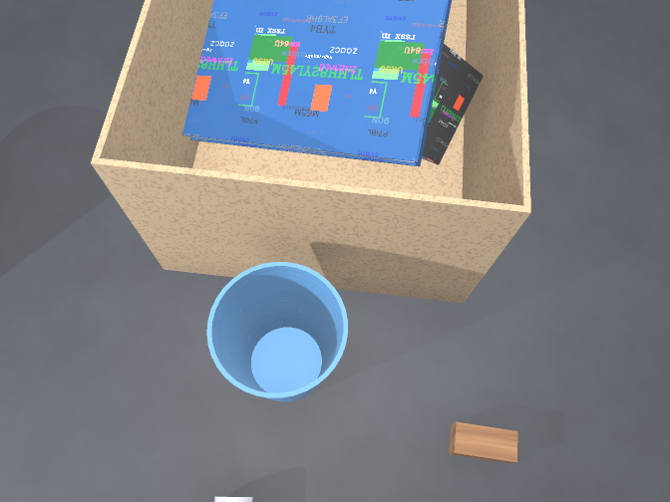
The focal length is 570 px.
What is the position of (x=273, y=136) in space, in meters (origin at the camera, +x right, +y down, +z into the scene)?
(-0.040, -0.075, 0.372)

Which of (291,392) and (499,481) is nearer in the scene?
(291,392)

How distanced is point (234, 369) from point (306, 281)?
0.08m

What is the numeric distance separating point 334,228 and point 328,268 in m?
0.07

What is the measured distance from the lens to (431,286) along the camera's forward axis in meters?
0.46

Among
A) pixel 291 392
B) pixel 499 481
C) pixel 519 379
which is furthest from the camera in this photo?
pixel 519 379

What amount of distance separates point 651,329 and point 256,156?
384 mm

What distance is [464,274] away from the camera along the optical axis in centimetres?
42.7

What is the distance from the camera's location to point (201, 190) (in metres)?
0.35

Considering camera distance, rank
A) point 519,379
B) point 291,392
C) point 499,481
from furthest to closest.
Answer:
point 519,379
point 499,481
point 291,392

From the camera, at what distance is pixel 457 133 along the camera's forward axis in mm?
552

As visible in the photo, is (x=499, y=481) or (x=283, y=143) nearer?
(x=283, y=143)

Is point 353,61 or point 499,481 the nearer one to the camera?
point 353,61

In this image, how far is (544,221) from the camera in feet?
1.70

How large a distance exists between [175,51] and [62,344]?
252 millimetres

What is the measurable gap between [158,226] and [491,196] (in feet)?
0.80

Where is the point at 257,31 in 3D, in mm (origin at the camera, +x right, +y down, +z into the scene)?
(-53, -150, 388)

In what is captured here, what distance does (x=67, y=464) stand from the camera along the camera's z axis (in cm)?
42.8

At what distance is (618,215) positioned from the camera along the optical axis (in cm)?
52.4

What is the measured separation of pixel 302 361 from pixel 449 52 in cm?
27.5

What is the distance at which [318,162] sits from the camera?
0.53m

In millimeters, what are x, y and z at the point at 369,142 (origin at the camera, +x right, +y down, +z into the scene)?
(21, -67, 351)

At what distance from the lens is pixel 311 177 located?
52.8cm
